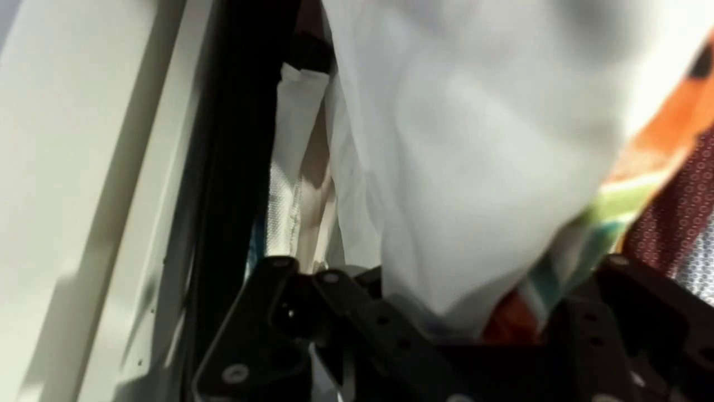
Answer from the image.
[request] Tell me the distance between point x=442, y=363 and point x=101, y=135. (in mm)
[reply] Estimated: 226 millimetres.
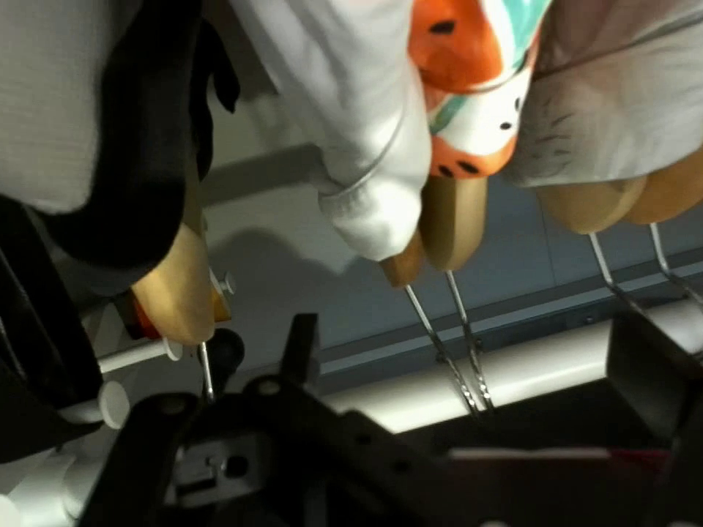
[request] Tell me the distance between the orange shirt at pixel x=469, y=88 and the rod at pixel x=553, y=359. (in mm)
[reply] Estimated: 159 millimetres.
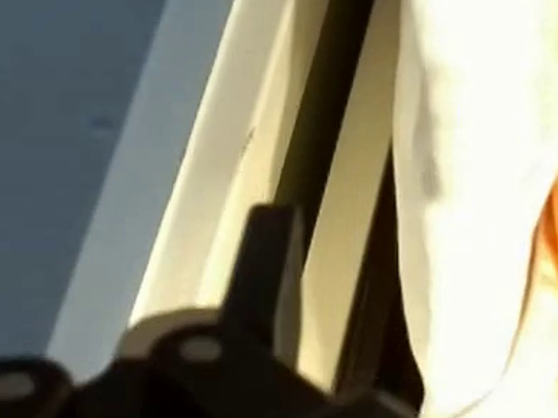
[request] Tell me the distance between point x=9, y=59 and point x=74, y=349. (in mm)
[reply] Estimated: 52 millimetres.
